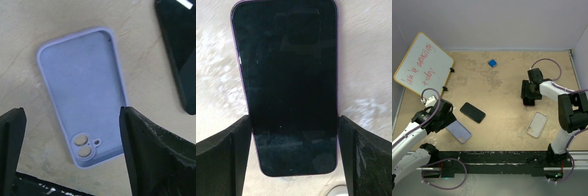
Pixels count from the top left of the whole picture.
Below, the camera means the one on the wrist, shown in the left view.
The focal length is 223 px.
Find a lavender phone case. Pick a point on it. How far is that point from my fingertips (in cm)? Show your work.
Where the fingertips would meet: at (73, 112), depth ≈ 14.8 cm
Lavender phone case: at (85, 92), depth ≈ 23.2 cm
Forward = object depth − fingertip depth = 23.2 − 14.8 = 8.4 cm
Right of the fingertips ≈ 0.8 cm
Down from the fingertips ≈ -0.6 cm
Distance = √(forward² + right² + down²) = √(8.4² + 0.8² + (-0.6)²) = 8.5 cm
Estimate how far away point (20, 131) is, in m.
0.136
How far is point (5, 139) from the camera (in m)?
0.112
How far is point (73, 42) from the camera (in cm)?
21.2
